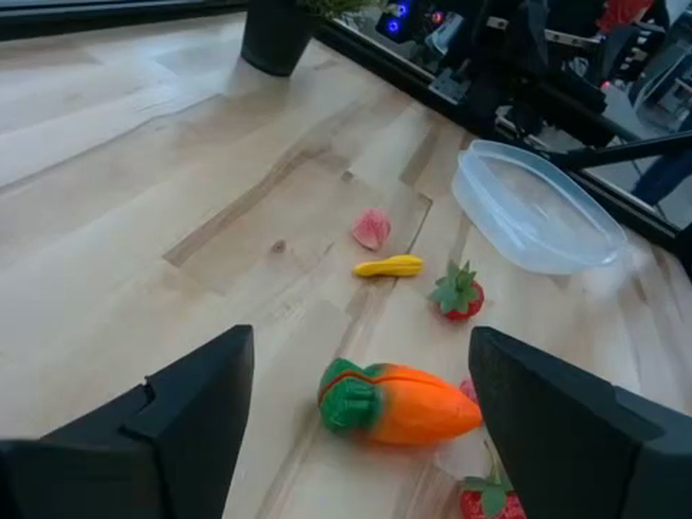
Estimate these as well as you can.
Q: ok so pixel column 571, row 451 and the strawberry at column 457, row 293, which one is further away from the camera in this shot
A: the strawberry at column 457, row 293
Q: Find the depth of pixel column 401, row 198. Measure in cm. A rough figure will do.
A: 46 cm
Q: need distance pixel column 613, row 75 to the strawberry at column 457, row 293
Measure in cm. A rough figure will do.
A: 34 cm
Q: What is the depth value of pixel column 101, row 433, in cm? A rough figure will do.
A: 6 cm
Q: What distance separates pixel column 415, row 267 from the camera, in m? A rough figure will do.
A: 0.37 m
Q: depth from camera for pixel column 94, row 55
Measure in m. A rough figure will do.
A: 0.40 m
